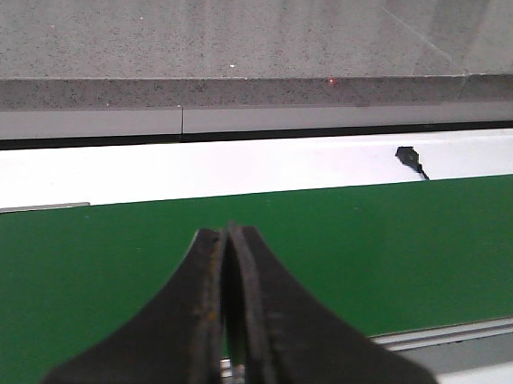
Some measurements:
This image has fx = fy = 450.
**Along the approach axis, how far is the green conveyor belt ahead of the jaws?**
That'd be 21.9 cm.

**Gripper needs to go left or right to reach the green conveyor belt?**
Right, as far as I can tell.

